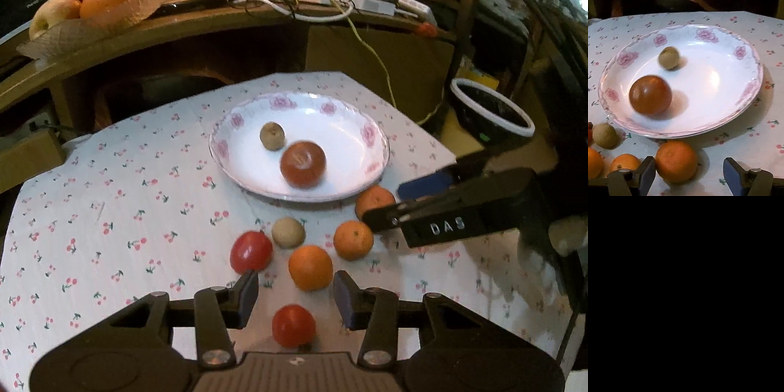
the depth at pixel (681, 160) in cm? Use a full sentence.
In camera coordinates, pixel (681, 160) has a depth of 13.5 centimeters.

What's the as-the-crow-flies distance from the small brown fruit at (669, 57) to pixel (590, 157) in cm? Reply in plain English.
Straight-line distance, the small brown fruit at (669, 57) to pixel (590, 157): 14.2 centimeters.

distance camera pixel (610, 154)
Give it in cm. Use a full sentence.
The z-distance from the camera to pixel (610, 154) is 19.2 centimeters.

In terms of distance to the camera, which is greater: the red-brown round fruit at (650, 95) or the small brown fruit at (669, 57)? Use a full sentence.
In terms of distance to the camera, between the red-brown round fruit at (650, 95) and the small brown fruit at (669, 57) the larger belongs to the small brown fruit.

What's the depth to the white flowered plate at (717, 94) in cm? Use a full sentence.
The white flowered plate at (717, 94) sits 21.9 centimeters from the camera.

Please compare pixel (766, 64) and pixel (750, 140) and say which is nearer to the camera. Use a full sentence.
Between pixel (766, 64) and pixel (750, 140), the one more in the foreground is pixel (750, 140).

What distance separates pixel (726, 116) from the camera in cm? Use a full sentence.
The depth of pixel (726, 116) is 17.0 centimeters.

In the actual world, the red-brown round fruit at (650, 95) is how far from the white flowered plate at (717, 94) in cm? Use a full sentence.
Between the red-brown round fruit at (650, 95) and the white flowered plate at (717, 94), the distance is 7.2 centimeters.

